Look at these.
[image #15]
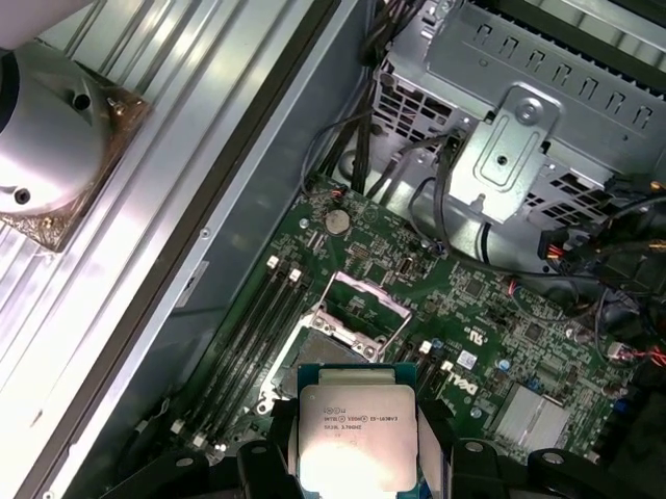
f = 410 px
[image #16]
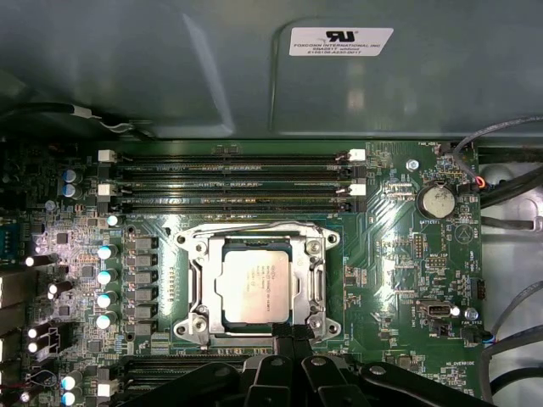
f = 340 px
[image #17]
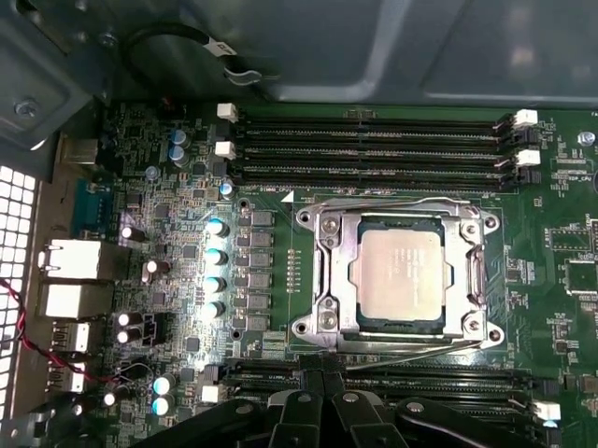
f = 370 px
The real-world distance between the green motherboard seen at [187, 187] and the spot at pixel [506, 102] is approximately 17.4 centimeters.
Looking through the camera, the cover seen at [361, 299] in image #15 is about 33.5 centimeters away.
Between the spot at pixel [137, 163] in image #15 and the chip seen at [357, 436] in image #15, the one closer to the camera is the chip seen at [357, 436] in image #15.
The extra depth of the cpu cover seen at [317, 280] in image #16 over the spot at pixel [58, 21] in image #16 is 10.6 centimeters.
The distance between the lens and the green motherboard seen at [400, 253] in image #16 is 21.1 centimeters.
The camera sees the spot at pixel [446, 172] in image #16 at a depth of 21.5 centimeters.
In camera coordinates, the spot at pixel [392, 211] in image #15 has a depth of 34.0 centimeters.
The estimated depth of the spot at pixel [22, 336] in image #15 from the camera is 36.0 centimeters.
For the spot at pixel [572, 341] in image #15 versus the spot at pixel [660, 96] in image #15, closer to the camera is the spot at pixel [660, 96] in image #15.
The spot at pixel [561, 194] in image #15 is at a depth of 29.6 centimeters.
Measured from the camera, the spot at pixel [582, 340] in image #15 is 32.5 centimeters away.
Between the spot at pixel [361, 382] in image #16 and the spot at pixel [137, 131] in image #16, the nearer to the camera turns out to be the spot at pixel [361, 382] in image #16.
